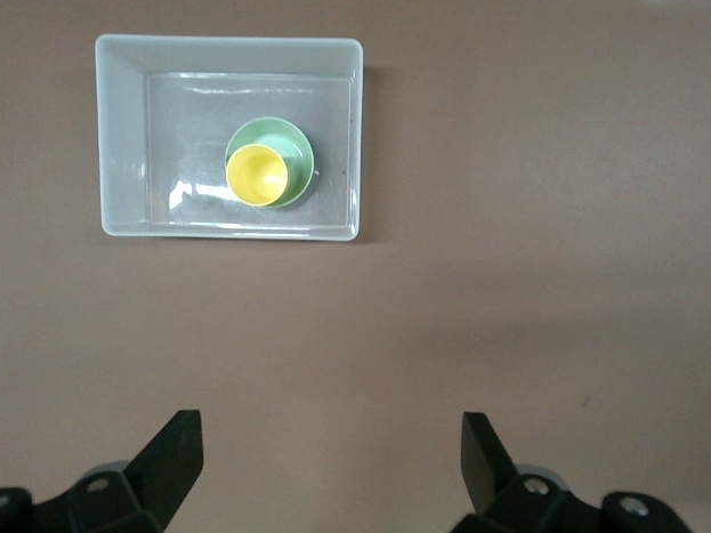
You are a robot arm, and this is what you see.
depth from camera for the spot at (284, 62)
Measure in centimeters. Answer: Approximately 59.2cm
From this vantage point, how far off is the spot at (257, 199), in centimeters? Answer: Approximately 56.9cm
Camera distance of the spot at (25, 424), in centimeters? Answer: Approximately 67.7cm
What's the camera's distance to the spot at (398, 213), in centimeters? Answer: Approximately 64.6cm
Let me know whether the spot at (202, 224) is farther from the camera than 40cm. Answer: Yes
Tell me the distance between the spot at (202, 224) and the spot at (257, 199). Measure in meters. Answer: Approximately 0.129m
